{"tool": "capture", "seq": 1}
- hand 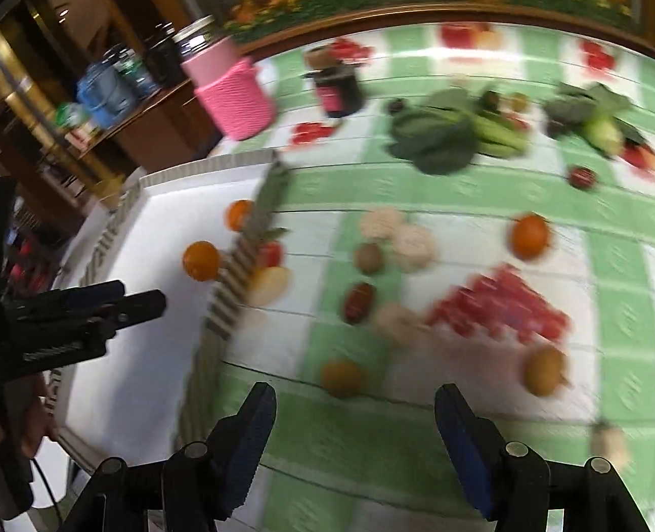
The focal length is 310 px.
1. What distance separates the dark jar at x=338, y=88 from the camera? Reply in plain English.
Estimated at 31.6 centimeters.
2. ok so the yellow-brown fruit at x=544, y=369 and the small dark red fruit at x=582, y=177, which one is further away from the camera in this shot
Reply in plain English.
Probably the small dark red fruit.
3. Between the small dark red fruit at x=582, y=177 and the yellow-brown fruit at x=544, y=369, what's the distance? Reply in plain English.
About 17.3 centimeters apart.
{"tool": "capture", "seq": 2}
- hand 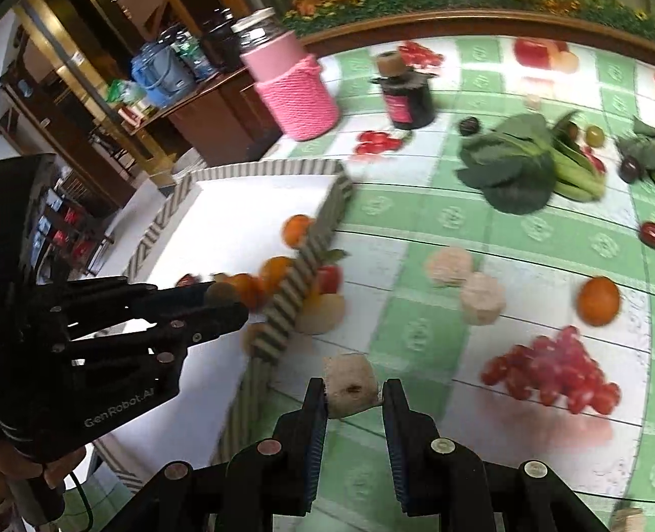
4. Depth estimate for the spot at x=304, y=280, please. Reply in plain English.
Around 23.8 centimeters.
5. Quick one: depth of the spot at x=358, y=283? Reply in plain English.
I'd estimate 23.1 centimeters.
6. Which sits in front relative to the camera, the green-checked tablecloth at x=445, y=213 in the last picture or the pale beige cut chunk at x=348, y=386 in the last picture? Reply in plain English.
Pretty sure it's the pale beige cut chunk.
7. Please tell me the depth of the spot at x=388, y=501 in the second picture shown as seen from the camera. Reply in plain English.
Approximately 13.8 centimeters.
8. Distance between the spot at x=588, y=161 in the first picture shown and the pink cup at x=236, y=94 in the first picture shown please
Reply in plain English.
~39.6 centimeters
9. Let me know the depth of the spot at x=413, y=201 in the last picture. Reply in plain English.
25.6 centimeters, roughly.
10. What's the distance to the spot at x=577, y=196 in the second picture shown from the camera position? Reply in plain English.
Its depth is about 18.8 centimeters.
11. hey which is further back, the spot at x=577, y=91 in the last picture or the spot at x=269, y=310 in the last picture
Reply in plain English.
It's the spot at x=577, y=91 in the last picture.
